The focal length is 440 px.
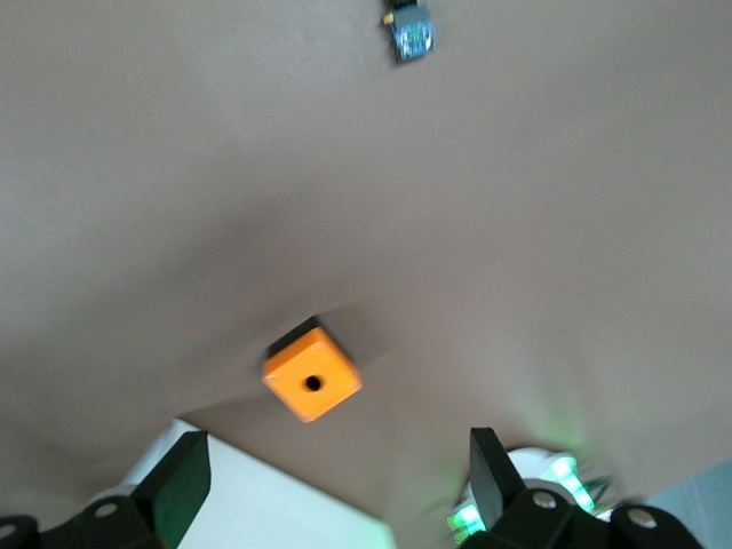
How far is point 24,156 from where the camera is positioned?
403mm

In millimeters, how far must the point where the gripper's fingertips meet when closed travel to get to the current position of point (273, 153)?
340

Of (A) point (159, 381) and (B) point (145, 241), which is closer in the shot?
(B) point (145, 241)

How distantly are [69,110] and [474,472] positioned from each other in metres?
0.449

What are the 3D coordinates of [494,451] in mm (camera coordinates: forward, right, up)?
(130, 37, -52)

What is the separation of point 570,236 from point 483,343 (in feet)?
0.557

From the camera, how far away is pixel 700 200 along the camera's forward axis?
0.544 m

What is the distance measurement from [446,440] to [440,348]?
0.155m

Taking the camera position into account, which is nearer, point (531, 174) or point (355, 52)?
point (355, 52)

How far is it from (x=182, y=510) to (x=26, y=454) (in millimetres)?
542

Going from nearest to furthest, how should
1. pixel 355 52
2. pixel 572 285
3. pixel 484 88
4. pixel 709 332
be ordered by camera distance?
pixel 355 52 < pixel 484 88 < pixel 572 285 < pixel 709 332

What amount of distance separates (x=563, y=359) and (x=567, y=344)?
24mm

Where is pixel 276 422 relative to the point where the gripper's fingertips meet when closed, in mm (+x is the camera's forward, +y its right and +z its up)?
(398, -107, -126)

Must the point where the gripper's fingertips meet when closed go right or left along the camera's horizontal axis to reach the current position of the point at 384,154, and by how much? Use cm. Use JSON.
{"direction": "right", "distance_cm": 2.8}

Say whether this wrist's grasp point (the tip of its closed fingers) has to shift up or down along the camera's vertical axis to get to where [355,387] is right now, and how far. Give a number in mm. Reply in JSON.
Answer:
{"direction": "down", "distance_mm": 62}

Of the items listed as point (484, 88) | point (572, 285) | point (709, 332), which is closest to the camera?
point (484, 88)

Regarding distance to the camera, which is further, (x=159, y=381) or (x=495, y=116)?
(x=159, y=381)

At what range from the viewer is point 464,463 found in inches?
25.44

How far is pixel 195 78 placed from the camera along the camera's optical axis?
15.85 inches

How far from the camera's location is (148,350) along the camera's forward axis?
496 millimetres

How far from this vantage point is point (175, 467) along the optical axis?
0.409 ft

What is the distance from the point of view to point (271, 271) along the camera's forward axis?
0.485 metres

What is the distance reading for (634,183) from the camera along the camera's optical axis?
520 mm

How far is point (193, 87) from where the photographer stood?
1.329 ft

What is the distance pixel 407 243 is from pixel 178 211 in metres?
0.243

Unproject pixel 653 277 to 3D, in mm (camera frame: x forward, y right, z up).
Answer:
(576, 374, -1)

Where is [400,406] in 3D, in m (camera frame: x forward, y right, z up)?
(0.586, 0.043, -0.173)
